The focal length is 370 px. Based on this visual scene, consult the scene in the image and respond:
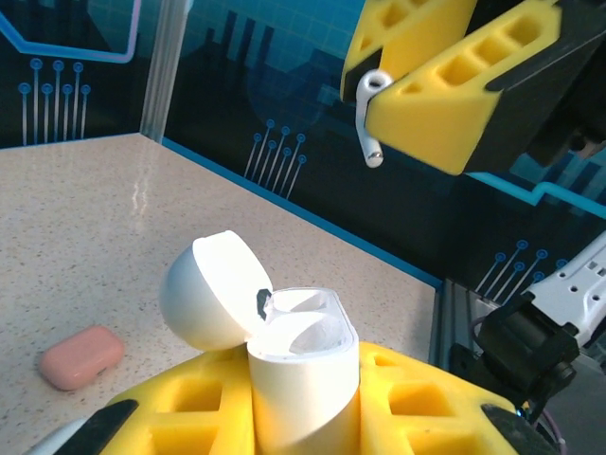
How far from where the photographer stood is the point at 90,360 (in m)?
0.30

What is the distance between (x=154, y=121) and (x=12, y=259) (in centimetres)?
52.5

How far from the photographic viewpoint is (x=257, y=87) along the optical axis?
2.469ft

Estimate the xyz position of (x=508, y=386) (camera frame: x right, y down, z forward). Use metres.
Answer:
(0.220, 0.170, 0.390)

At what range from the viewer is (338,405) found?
0.06 m

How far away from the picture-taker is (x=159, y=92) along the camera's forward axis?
81.1cm

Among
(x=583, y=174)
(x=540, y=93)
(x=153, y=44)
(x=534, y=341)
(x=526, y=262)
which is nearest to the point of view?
(x=540, y=93)

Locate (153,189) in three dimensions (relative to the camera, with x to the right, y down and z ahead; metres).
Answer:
(-0.254, -0.064, 0.625)

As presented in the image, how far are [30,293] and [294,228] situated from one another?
0.41 m

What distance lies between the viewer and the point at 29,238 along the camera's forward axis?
426 millimetres

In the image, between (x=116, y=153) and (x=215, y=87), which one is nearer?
(x=116, y=153)

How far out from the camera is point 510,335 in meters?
0.37

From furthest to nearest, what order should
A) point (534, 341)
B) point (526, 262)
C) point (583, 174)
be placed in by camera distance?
point (526, 262), point (583, 174), point (534, 341)

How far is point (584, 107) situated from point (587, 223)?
1.987 feet

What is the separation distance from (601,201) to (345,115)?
455 mm

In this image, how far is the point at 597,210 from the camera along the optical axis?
0.60m

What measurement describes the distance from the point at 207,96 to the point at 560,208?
28.10 inches

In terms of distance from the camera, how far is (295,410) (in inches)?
2.39

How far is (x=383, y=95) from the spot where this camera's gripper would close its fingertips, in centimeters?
8.4

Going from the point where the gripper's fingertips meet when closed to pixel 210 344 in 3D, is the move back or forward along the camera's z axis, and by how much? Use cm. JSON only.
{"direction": "back", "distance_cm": 2.8}

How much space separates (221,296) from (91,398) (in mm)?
312

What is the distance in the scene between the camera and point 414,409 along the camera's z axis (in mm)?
65

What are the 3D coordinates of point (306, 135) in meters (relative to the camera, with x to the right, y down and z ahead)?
(0.007, -0.185, 0.746)

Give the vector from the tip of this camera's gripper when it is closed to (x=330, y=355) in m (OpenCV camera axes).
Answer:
(0.003, -0.013, -0.031)

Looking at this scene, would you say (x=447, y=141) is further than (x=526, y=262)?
No

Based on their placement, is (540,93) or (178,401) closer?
(178,401)

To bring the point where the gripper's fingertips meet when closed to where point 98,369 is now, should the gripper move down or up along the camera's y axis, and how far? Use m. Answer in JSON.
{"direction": "down", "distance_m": 0.085}
